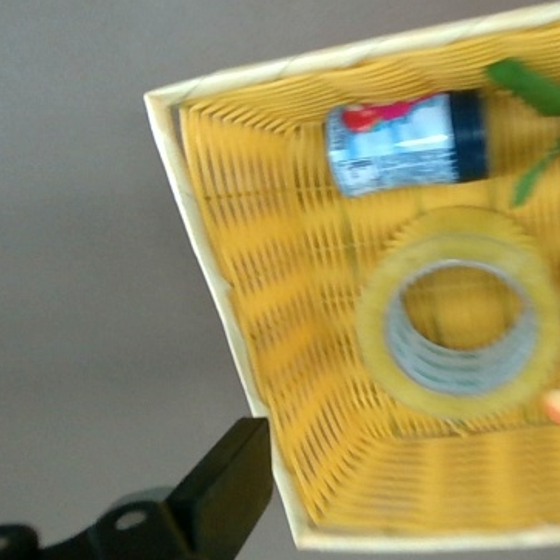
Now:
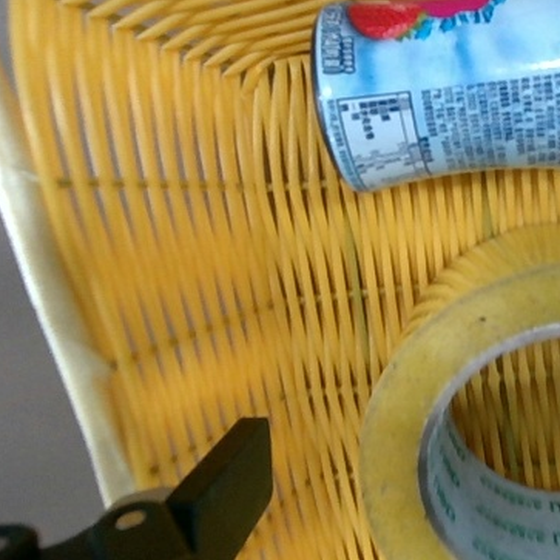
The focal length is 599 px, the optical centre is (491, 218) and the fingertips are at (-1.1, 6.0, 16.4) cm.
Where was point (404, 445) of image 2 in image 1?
[376, 319]
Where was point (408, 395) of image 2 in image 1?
[377, 295]
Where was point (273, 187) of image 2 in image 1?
[301, 189]
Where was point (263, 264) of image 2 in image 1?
[296, 231]
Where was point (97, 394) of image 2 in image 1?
[226, 300]
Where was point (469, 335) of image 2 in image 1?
[406, 267]
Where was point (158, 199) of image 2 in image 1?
[245, 201]
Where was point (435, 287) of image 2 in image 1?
[392, 241]
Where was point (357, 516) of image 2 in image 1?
[354, 368]
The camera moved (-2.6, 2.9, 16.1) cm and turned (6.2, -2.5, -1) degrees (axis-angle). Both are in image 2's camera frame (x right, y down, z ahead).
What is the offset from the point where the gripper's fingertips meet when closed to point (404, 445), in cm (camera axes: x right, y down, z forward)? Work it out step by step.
Match in image 1: (376, 319)
Lens distortion: small
Without the rotation = (376, 319) rotated by (-6.2, 2.5, 1) degrees = (398, 384)
Parallax in y = 384 − 445 = -61 px
Pixels from centre = 384 − 218 = 166 px
Depth = (focal length × move down − pixels from centre × move ahead) / parallax = (599 × 2.9 − 166 × 16.1) / (-61) = (1737.1 − 2672.6) / (-61) = -935.5 / (-61) = 15.3 cm
Right of the camera = (x − centre x) × depth / focal length = (404 − 491) × 15.3 / 599 = -2.2 cm
Down from the camera = (y − centre y) × depth / focal length = (445 − 218) × 15.3 / 599 = 5.8 cm
From the fingertips = (right, down, depth) − fingertips = (-2.2, 5.8, 15.3) − (-1.1, 6.0, 16.4) = (-1.1, -0.2, -1.1) cm
Between the fingers? yes
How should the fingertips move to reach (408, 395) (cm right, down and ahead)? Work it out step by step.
Match in image 1: (377, 295)
Lens distortion: small
Without the rotation = (377, 295) rotated by (-6.2, 2.5, 1) degrees = (400, 359)
Parallax in y = 359 − 395 = -36 px
Pixels from centre = 359 − 218 = 141 px
Depth = (focal length × move down − pixels from centre × move ahead) / parallax = (599 × 2.9 − 141 × 16.1) / (-36) = (1737.1 − 2270.1) / (-36) = -533 / (-36) = 14.8 cm
Right of the camera = (x − centre x) × depth / focal length = (408 − 491) × 14.8 / 599 = -2.1 cm
Down from the camera = (y − centre y) × depth / focal length = (395 − 218) × 14.8 / 599 = 4.4 cm
From the fingertips = (right, down, depth) − fingertips = (-2.1, 4.4, 14.8) − (-1.1, 6.0, 16.4) = (-1.0, -1.6, -1.6) cm
Between the fingers? no
